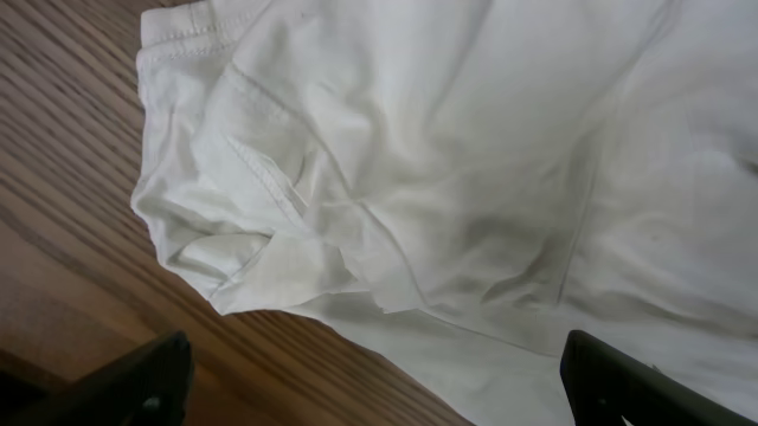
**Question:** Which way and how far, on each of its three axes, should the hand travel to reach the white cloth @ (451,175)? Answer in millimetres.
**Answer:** Right by 33 millimeters; up by 11 millimeters; forward by 94 millimeters

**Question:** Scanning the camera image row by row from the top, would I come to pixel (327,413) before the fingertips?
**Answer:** No

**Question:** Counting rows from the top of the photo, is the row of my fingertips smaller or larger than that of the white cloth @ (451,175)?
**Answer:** Larger

